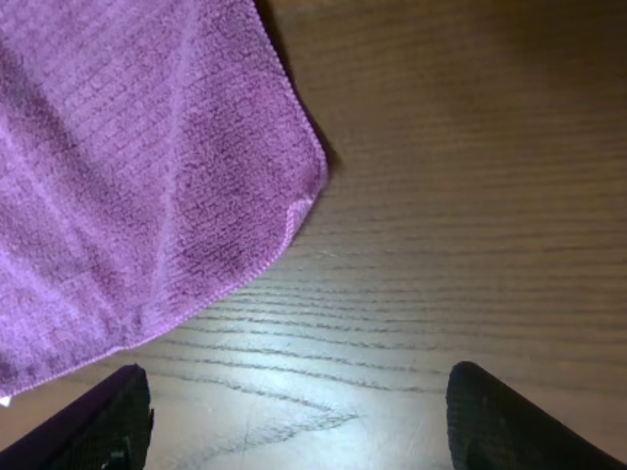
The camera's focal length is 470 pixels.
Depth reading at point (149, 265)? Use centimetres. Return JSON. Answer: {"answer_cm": 23.8}
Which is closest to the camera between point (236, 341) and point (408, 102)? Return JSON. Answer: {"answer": "point (408, 102)"}
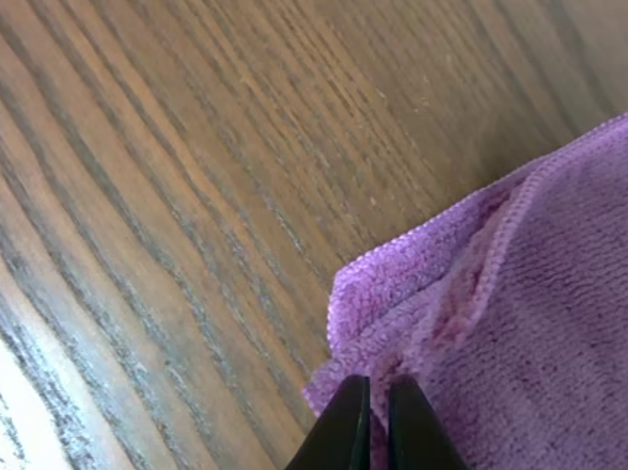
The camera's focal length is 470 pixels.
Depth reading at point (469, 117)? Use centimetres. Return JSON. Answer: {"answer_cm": 16.5}
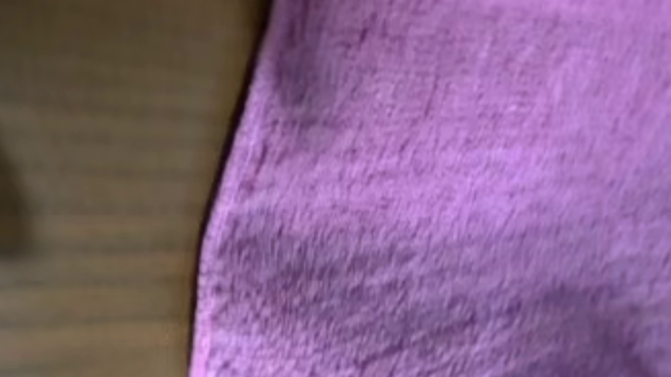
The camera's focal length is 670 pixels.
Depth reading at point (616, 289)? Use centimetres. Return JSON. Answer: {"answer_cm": 22.1}
